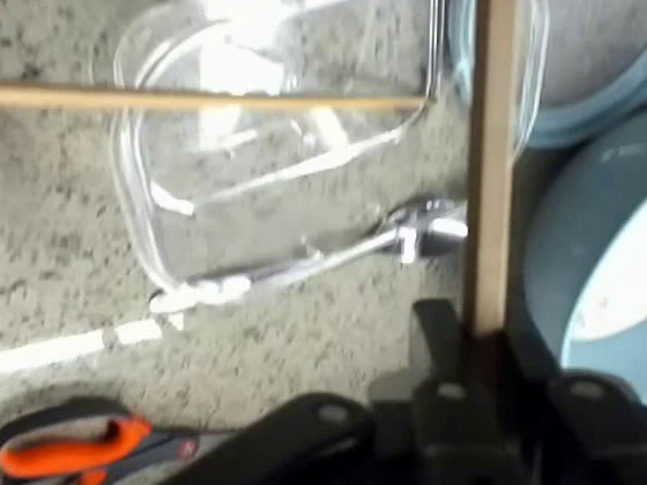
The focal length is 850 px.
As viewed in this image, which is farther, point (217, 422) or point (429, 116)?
point (217, 422)

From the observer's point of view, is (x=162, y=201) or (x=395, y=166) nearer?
(x=162, y=201)

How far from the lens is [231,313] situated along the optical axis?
17.82 inches

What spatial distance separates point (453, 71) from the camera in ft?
1.403

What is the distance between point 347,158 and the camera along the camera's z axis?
0.435 m

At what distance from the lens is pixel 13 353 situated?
393 mm

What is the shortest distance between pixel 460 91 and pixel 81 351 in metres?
0.235

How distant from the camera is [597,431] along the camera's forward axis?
116 millimetres

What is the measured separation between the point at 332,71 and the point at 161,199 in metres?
0.100

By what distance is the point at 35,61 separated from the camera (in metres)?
0.327

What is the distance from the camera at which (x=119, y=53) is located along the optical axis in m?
0.343

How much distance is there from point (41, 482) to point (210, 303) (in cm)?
12.9

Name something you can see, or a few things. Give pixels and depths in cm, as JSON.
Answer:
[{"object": "tan chopstick", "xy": [495, 89], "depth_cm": 14.2}]

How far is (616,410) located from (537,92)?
0.367m

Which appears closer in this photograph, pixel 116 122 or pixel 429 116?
pixel 116 122

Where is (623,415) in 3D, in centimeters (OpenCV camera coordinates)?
(4.3, 2.5, 12.1)

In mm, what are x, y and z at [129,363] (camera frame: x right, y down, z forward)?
(-100, 62, 433)

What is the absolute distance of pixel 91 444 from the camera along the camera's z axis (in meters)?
0.445
